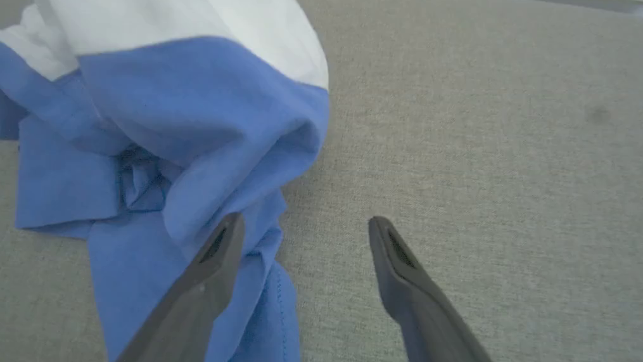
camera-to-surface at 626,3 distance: 34.8 in
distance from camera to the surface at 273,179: 4.9 in
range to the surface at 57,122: 5.3 in
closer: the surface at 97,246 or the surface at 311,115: the surface at 311,115
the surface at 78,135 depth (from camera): 5.4 in
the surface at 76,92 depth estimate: 5.4 in
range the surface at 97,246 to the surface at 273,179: 4.3 in
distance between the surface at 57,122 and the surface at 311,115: 4.8 in
